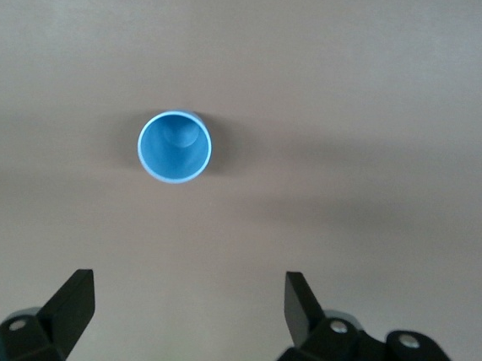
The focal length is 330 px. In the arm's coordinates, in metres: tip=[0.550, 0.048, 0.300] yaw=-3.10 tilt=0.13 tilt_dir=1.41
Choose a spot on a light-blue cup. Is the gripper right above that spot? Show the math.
Light-blue cup: at (175, 142)
Going straight down, the gripper lands at: (207, 169)
Gap right in the image ≈ -0.049 m
Gap up in the image ≈ 0.011 m
Image right, in the arm's axes = (cos(yaw), sin(yaw)) = (cos(-3.10), sin(-3.10)) = (-0.999, -0.042)
Image up, in the arm's axes = (-sin(yaw), cos(yaw)) = (0.042, -0.999)
Move = gap right * image right + gap up * image up = -0.049 * (-0.999, -0.042) + 0.011 * (0.042, -0.999) = (0.049, -0.009) m
Target = tip + move = (0.550, 0.048) + (0.049, -0.009) = (0.599, 0.039) m
Distance to move = sqrt(0.049^2 + (-0.009)^2) = 0.050 m
Lined up (within 0.02 m)? 0.050 >= 0.02, so no
